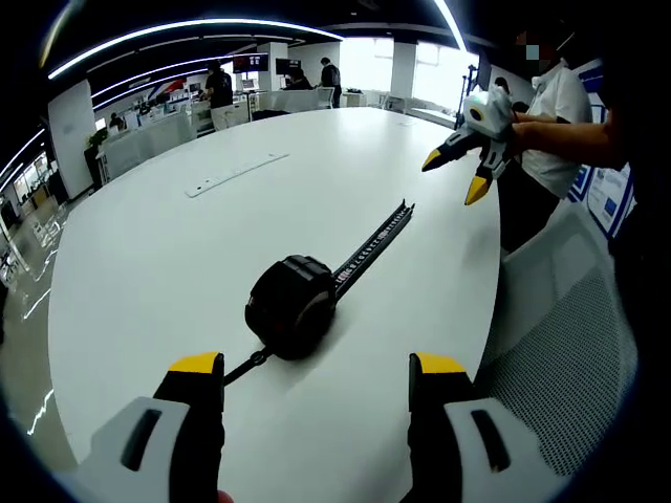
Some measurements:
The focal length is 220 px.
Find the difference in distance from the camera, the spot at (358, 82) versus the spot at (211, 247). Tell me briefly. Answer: Looks like 459.2 centimeters.
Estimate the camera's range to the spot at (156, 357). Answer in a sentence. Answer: It's about 17.2 centimeters away.
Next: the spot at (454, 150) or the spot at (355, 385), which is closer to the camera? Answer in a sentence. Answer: The spot at (355, 385) is in front.
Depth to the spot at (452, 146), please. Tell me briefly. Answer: Roughly 28.1 centimeters from the viewpoint.
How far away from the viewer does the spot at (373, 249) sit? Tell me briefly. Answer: Around 29.8 centimeters.
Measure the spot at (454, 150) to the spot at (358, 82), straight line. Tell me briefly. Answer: Straight line: 669.4 centimeters.
